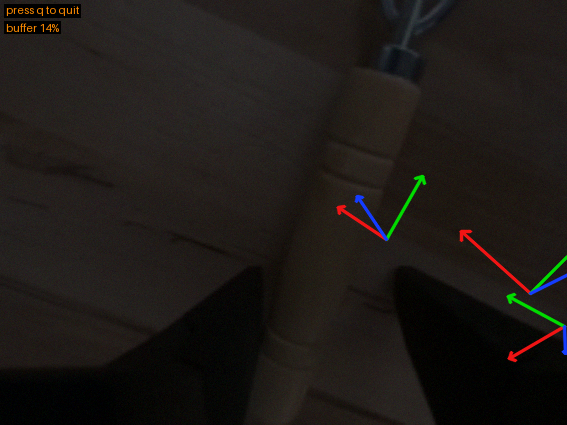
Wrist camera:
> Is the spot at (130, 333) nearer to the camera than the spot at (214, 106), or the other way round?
the spot at (214, 106)
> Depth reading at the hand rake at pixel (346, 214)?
0.092 metres
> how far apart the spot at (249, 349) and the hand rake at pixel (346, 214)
0.038 metres
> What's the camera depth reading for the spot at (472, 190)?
0.099 metres
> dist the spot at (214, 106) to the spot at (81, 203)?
0.048 metres
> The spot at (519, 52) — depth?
0.088 metres
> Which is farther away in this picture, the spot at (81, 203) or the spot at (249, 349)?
the spot at (81, 203)
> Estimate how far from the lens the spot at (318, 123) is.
0.098 metres
